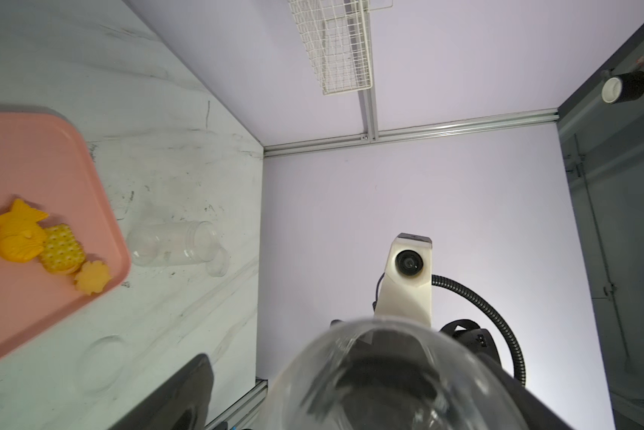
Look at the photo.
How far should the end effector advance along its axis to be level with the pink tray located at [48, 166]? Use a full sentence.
Counting only the direction the gripper points, the pink tray located at [48, 166] is ahead of the jaw tips by 24.4 cm.

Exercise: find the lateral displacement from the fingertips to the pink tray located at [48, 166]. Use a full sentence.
The left/right gap between the gripper fingers and the pink tray located at [48, 166] measures 36.1 cm to the left.

